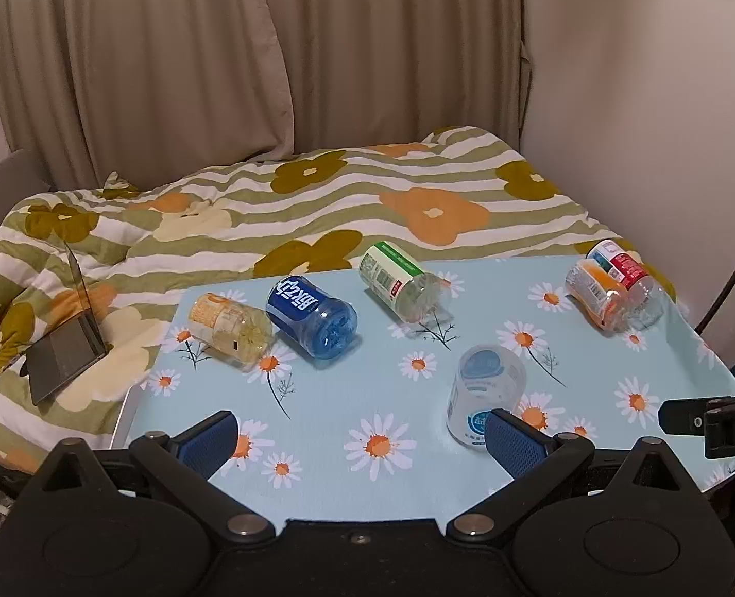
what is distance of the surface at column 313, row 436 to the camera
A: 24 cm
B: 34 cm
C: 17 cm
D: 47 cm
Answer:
B: 34 cm
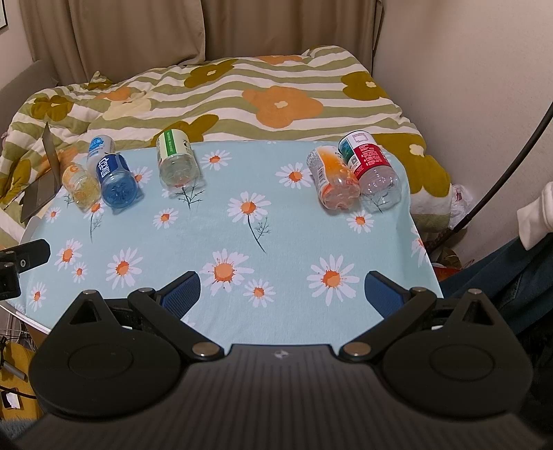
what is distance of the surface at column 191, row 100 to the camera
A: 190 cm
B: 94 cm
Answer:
B: 94 cm
